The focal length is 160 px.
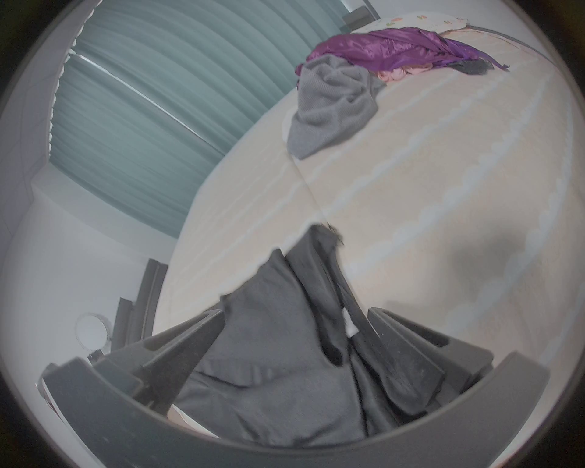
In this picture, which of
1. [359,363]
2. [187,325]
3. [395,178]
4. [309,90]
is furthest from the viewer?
[309,90]

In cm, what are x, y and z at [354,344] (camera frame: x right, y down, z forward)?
(4.8, 8.5, 10.2)

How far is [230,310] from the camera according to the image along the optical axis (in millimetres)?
214

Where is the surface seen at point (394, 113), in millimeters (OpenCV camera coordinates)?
(153, -180, 174)

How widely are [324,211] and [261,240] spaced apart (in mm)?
114

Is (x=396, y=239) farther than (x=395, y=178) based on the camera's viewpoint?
No

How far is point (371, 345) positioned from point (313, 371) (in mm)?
54

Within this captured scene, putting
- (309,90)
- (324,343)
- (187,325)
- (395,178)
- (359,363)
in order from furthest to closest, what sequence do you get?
(309,90), (395,178), (324,343), (359,363), (187,325)

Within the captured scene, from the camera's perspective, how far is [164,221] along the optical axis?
6.321 ft

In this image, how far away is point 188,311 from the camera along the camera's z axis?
13.13 inches

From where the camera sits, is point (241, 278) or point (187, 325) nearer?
point (187, 325)

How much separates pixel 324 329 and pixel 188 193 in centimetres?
206.3

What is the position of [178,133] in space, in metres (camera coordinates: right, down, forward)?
(-1.051, -0.931, 1.105)

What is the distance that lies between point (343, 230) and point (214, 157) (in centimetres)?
162.7

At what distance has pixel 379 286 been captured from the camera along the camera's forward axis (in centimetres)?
11.4

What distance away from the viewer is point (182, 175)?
1.45 metres

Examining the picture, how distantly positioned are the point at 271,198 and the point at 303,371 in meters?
0.26

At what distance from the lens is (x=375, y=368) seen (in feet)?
0.28

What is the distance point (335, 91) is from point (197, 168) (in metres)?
1.68

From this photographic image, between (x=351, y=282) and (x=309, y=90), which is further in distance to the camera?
(x=309, y=90)

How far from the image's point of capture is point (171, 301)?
479mm

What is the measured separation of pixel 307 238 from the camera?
0.544 feet

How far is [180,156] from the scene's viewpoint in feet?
4.20
